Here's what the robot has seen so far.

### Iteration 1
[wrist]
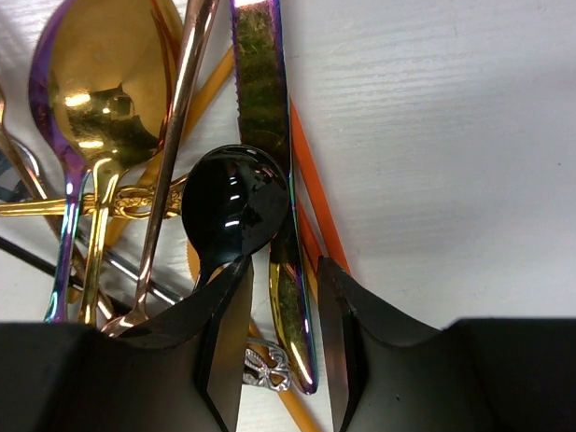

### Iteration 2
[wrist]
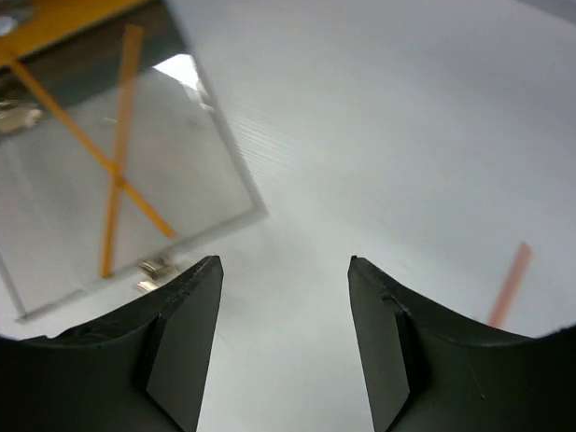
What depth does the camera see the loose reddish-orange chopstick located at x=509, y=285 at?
13.7 in
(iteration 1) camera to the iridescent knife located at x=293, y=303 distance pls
6.2 in
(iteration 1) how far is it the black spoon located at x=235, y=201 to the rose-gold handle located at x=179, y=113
1.6 in
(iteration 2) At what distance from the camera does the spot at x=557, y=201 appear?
14.1 in
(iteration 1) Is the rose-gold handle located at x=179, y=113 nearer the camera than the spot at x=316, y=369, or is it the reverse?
the rose-gold handle located at x=179, y=113
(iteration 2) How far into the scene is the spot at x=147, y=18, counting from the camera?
14.5 in
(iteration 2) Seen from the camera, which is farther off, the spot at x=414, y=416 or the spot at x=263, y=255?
the spot at x=263, y=255
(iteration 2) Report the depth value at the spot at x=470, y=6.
15.0 in
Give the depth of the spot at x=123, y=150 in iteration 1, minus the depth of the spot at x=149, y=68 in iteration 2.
-9.1 in
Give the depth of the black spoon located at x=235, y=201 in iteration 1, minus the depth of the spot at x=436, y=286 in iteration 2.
-8.7 in
